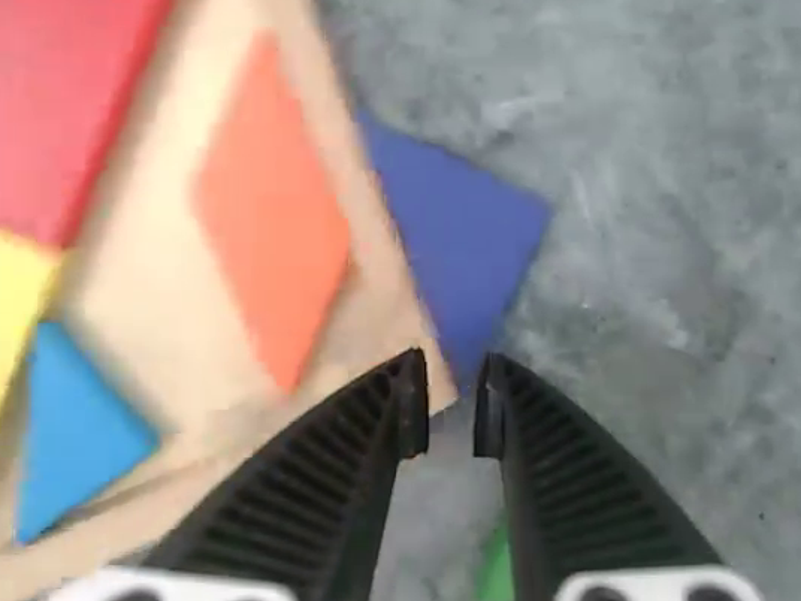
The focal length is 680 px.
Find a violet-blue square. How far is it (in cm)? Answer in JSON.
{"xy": [453, 244], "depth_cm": 15.7}
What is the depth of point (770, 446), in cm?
19.0
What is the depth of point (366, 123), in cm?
15.4
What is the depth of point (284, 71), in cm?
14.6
